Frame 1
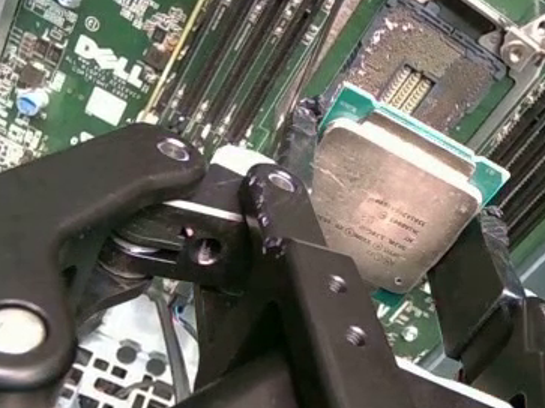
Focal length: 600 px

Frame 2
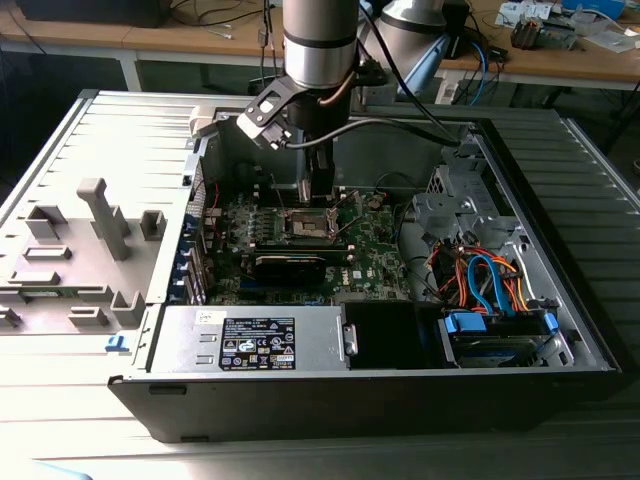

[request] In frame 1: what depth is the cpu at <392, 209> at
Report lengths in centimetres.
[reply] Somewhere near 14.1 centimeters.
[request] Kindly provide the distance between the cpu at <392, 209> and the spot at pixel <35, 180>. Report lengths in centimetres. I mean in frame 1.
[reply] About 8.3 centimeters, straight-line.
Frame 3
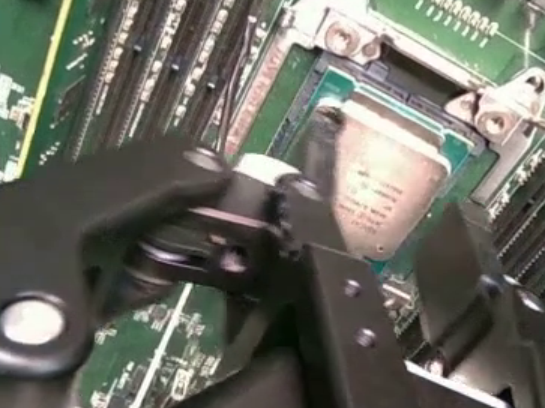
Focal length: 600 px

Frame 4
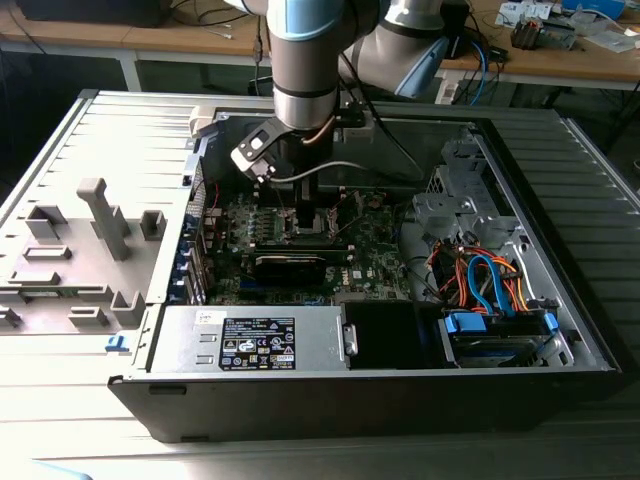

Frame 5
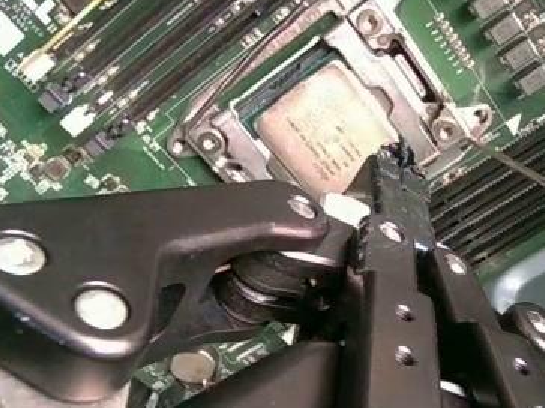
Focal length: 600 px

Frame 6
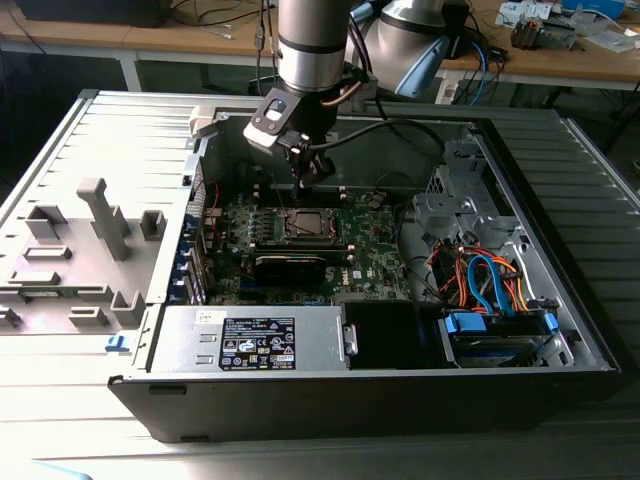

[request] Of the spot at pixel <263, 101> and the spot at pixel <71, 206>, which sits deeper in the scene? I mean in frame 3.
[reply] The spot at pixel <263, 101>, it's more distant.
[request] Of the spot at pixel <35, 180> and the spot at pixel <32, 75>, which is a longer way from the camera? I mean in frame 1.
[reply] The spot at pixel <32, 75> is further away.
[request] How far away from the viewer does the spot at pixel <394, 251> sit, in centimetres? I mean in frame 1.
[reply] The camera is 14.8 centimeters from the spot at pixel <394, 251>.
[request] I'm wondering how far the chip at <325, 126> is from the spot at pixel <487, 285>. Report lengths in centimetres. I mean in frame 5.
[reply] Just about 9.7 centimeters.
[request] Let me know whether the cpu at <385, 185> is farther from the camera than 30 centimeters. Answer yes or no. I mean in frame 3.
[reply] No
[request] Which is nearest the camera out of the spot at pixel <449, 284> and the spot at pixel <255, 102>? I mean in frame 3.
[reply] The spot at pixel <449, 284>.
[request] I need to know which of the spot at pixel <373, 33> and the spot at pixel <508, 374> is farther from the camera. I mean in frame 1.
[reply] The spot at pixel <373, 33>, by depth.
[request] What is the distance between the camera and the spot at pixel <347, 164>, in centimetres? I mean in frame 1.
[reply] Depth: 13.7 centimeters.
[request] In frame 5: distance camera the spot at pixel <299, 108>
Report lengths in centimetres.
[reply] The depth is 20.5 centimeters.
